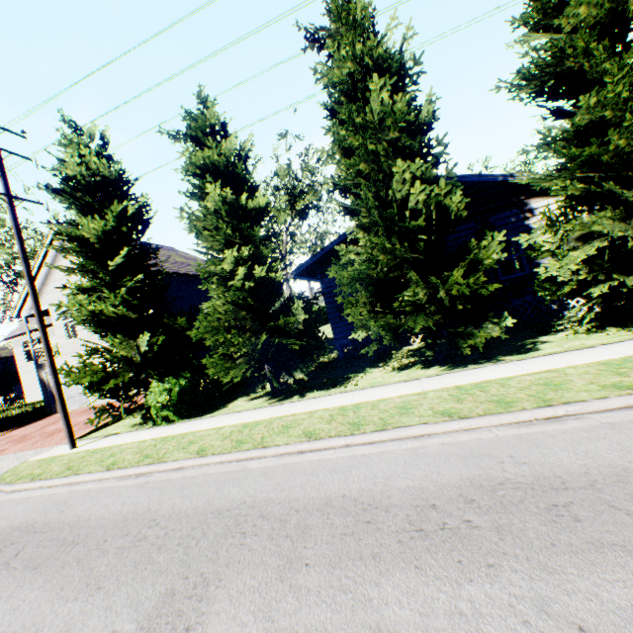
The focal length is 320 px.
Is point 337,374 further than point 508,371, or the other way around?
point 337,374

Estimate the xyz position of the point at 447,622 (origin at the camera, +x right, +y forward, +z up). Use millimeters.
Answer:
(954, 2305, -2229)

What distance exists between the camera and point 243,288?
10961mm

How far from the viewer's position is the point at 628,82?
7344 millimetres

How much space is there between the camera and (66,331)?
2008 centimetres

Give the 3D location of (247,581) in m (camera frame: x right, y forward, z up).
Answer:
(-0.69, 3.18, -2.65)

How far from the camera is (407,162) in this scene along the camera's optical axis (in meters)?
8.09

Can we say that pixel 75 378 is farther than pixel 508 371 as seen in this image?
Yes

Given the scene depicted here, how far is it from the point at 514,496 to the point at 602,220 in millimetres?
7586

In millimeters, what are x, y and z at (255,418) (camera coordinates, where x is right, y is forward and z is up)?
(-1674, 8711, -2817)

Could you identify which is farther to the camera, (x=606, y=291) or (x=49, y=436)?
(x=49, y=436)

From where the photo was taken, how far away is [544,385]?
5.88m

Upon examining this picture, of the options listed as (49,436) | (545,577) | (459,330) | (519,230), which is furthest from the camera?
(49,436)

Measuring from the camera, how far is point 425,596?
2.54 meters

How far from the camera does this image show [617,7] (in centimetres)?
737

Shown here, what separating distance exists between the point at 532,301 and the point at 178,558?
44.4 feet

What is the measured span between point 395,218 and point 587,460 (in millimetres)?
6894

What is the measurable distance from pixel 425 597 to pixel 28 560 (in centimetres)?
568

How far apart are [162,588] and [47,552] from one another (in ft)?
9.16

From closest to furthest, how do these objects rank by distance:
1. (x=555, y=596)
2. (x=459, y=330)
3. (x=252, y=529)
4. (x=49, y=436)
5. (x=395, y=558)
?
(x=555, y=596) < (x=395, y=558) < (x=252, y=529) < (x=459, y=330) < (x=49, y=436)

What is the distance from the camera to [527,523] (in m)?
3.00

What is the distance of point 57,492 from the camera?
7281 mm

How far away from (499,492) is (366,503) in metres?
1.52
